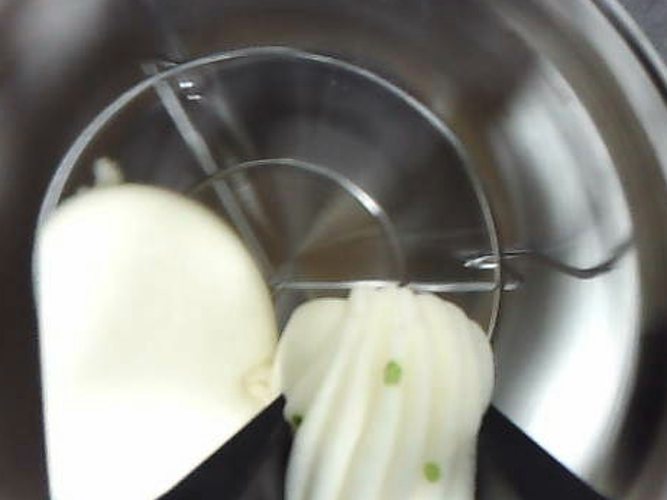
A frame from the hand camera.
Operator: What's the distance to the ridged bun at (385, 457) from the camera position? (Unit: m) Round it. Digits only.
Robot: 0.10
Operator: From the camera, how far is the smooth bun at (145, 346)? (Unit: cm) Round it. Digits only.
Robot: 17
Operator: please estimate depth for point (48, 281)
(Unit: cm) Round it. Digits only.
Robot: 17
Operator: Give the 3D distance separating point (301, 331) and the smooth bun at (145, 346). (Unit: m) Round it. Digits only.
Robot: 0.07
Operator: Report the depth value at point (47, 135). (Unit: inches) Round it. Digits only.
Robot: 7
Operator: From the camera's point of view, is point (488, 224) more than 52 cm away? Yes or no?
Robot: no
